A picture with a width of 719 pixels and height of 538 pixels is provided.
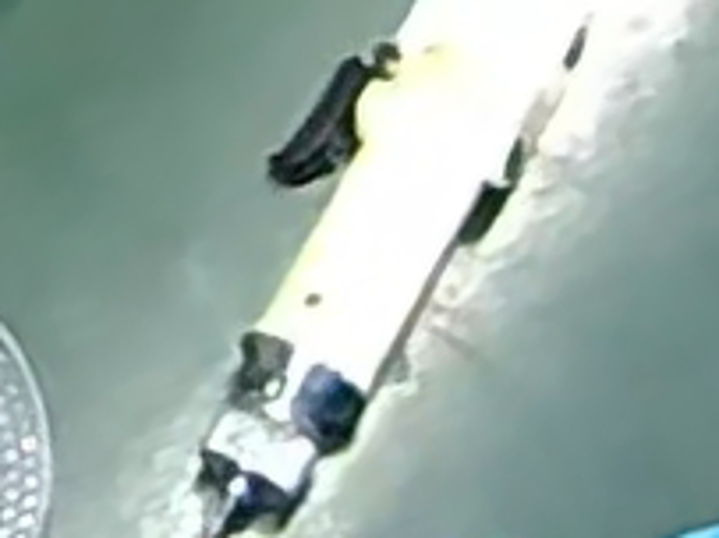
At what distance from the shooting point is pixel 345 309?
49.4cm

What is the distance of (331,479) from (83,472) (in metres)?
0.06

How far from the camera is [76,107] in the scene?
1.750 ft

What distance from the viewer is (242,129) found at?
535mm

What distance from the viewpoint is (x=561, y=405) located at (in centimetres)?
52.0

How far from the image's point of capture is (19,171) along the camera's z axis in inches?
20.65

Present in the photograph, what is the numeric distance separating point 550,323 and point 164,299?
0.332ft

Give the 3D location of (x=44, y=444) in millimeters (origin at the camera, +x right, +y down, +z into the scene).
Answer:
(-79, 44, 489)

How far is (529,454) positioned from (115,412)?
0.351 ft

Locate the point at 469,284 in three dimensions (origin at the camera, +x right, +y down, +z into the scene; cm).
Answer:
(2.9, 0.4, 52.8)

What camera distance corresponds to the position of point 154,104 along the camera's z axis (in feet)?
1.76

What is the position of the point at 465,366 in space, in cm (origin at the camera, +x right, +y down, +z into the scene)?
(2.7, 2.5, 52.2)

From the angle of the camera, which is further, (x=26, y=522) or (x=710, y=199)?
(x=710, y=199)

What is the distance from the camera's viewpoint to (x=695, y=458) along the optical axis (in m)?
0.52

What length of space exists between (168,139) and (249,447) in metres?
0.10

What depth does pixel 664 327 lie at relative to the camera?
52.7 centimetres

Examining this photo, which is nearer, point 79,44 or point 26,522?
point 26,522

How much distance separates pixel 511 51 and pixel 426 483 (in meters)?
0.11

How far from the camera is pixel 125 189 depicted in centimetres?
52.7

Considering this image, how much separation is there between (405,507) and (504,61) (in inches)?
4.65
